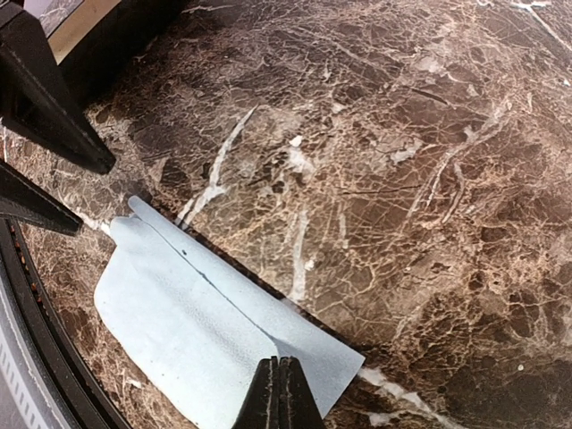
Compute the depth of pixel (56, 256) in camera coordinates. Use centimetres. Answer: About 18 cm from the camera.
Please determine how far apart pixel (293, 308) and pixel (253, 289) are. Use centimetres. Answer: Estimated: 2 cm.
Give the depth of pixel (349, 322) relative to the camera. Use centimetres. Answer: Roughly 11 cm.
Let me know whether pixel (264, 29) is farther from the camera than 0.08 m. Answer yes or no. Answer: Yes
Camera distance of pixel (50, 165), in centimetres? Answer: It's roughly 21 cm from the lens.
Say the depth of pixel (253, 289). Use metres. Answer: Pixel (253, 289) sits about 0.13 m away.
